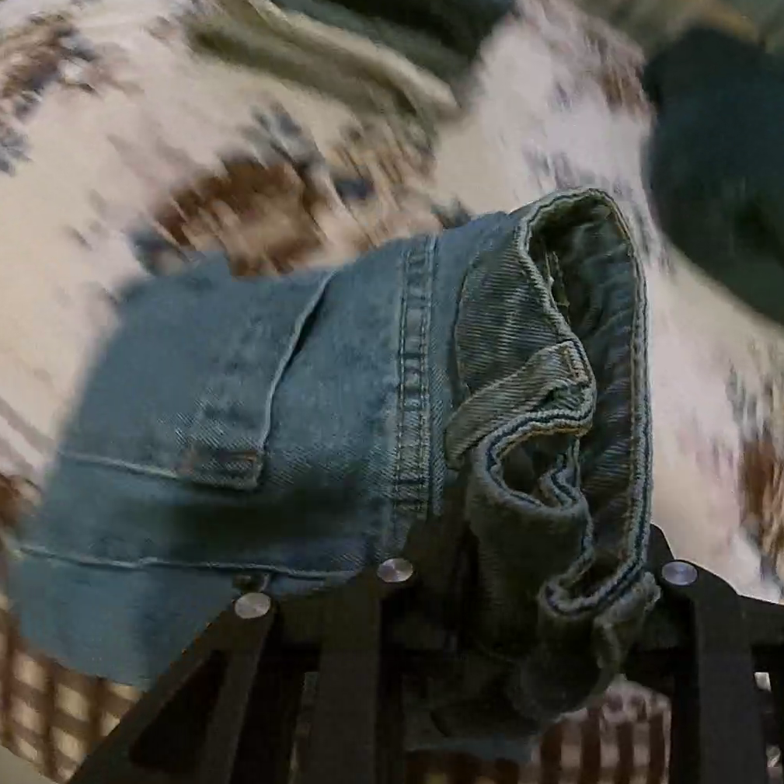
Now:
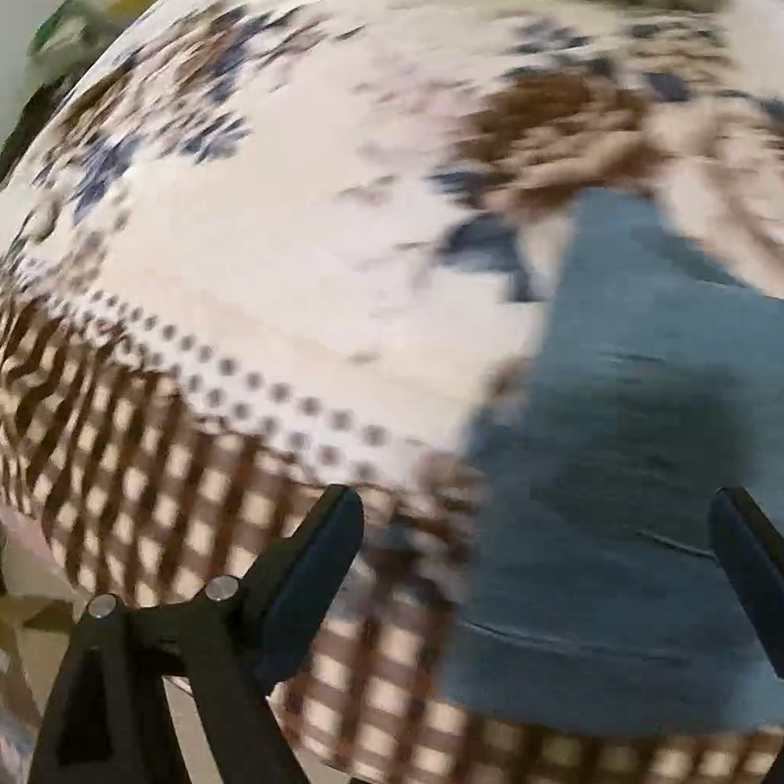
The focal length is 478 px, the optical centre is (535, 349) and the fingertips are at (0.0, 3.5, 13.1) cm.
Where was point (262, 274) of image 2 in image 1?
out of view
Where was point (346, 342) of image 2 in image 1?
[32, 357]
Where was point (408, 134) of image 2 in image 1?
[128, 191]
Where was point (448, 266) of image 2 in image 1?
[113, 313]
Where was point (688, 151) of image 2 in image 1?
[343, 244]
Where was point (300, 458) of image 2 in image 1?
out of view
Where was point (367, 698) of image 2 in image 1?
out of view
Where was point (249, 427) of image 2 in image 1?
out of view
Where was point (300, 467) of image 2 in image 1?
out of view
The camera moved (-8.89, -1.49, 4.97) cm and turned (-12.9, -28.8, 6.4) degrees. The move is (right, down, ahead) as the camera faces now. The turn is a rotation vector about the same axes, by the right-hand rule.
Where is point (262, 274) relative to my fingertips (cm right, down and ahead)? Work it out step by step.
In image 1: out of view, so can't triangulate
Estimated depth ≈ 24.9 cm
Right of the camera ≈ -16.4 cm
Down from the camera ≈ -4.5 cm
Offset = (right, down, depth) − fingertips = (-16.4, -4.5, 24.9) − (0.0, 3.5, 13.1) = (-16.4, -8.0, 11.8) cm
Between the fingers? no
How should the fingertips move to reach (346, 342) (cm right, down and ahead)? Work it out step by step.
In image 1: (32, 357)
Lens distortion: too large to triangulate
Estimated depth ≈ 24.0 cm
Right of the camera ≈ -10.1 cm
Down from the camera ≈ -0.4 cm
Offset = (right, down, depth) − fingertips = (-10.1, -0.4, 24.0) − (0.0, 3.5, 13.1) = (-10.1, -3.9, 10.9) cm
Between the fingers? no
